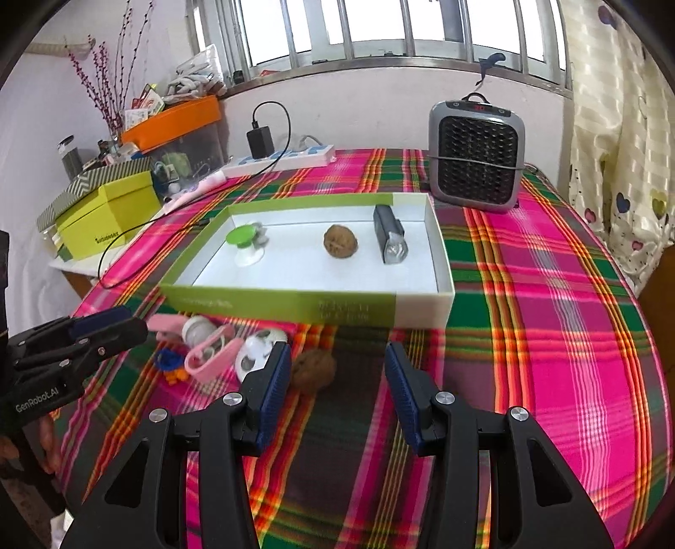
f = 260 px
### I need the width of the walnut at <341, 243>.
3.1 cm

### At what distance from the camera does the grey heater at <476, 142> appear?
22.1 cm

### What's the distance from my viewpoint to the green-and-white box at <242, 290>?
17.4 cm

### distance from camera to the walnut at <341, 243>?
22.4 cm

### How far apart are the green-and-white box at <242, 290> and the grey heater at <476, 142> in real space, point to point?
27.4 cm

